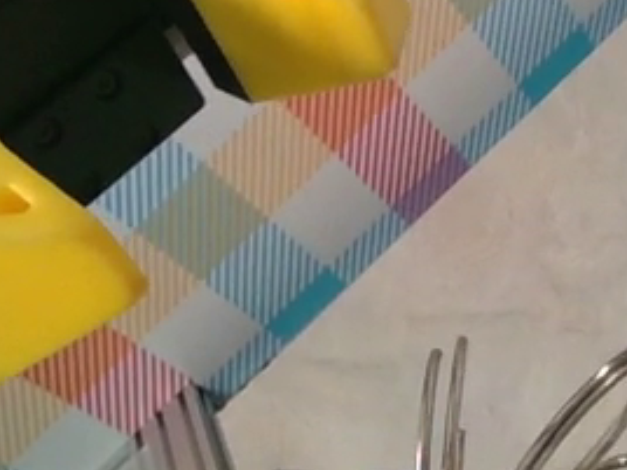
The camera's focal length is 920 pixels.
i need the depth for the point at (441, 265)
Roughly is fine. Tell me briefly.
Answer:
About 788 millimeters.
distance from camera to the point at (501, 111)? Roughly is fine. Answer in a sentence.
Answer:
I'd estimate 898 millimeters.
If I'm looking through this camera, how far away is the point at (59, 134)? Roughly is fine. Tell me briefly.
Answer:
Around 193 millimeters.
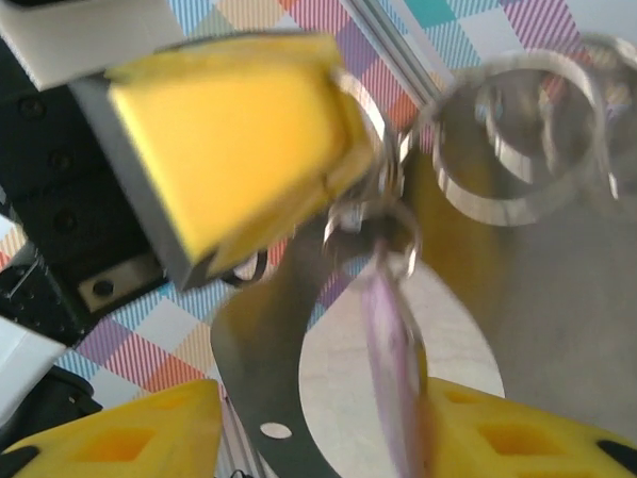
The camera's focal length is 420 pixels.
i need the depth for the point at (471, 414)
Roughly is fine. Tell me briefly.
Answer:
About 72 millimeters.
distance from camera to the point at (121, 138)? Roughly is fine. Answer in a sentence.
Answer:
I'd estimate 79 millimeters.
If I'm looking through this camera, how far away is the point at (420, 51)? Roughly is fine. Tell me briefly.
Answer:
Around 776 millimeters.
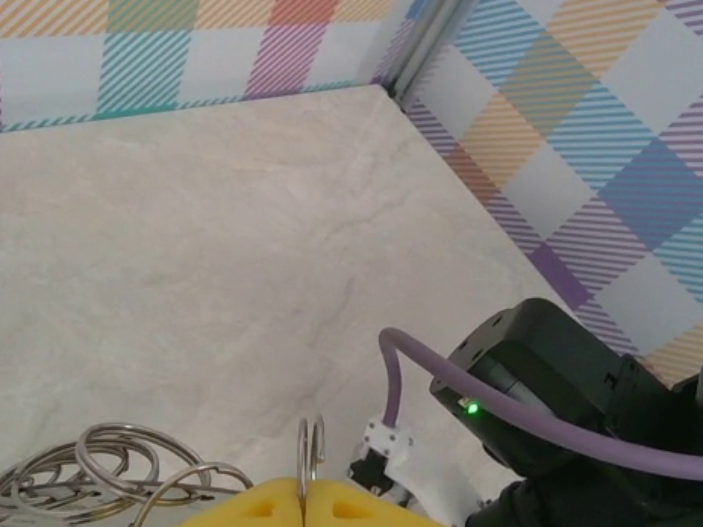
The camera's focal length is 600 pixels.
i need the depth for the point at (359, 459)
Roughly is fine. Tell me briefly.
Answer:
About 334 millimeters.
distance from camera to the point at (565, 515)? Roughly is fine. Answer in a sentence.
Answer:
I'd estimate 277 millimeters.
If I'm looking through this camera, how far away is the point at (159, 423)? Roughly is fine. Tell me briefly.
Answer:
Around 400 millimeters.
